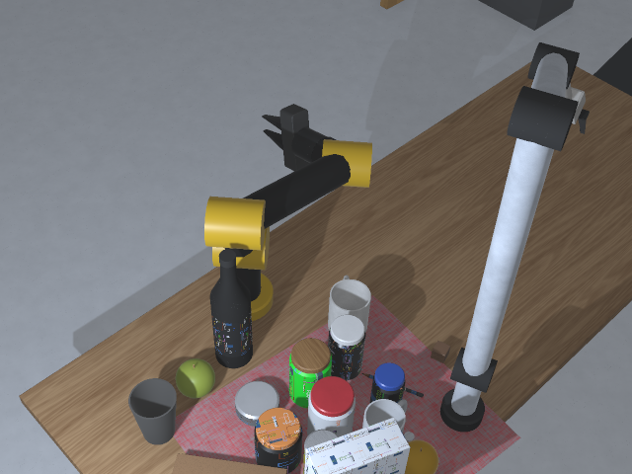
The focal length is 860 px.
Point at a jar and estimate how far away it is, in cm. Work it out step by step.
Position in the image: (331, 406)
Edges: (330, 429), (332, 376)
Span in pixels = √((332 − 330)² + (429 − 376)²) = 53 px
Actual span ≈ 9.4 cm
Depth = focal length × actual span / span in pixels = 860 × 9.4 / 53 = 152.5 cm
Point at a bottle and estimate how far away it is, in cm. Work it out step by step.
Position in the image: (231, 315)
Edges: (211, 309), (250, 307)
Span in pixels = √((250 − 211)² + (309 − 307)²) = 39 px
Actual span ≈ 7.2 cm
Depth = focal length × actual span / span in pixels = 860 × 7.2 / 39 = 158.8 cm
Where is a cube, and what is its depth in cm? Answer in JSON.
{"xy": [440, 352], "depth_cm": 174.0}
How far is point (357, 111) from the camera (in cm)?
333.7
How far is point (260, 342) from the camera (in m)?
1.779
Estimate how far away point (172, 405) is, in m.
1.599
